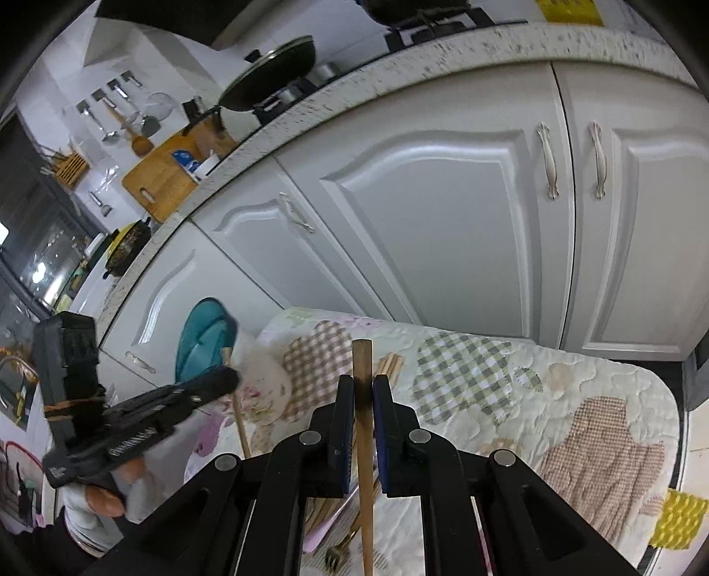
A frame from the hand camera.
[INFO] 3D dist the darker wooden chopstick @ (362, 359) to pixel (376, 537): 7 inches
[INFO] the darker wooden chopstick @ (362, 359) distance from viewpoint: 5 inches
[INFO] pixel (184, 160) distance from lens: 31 inches
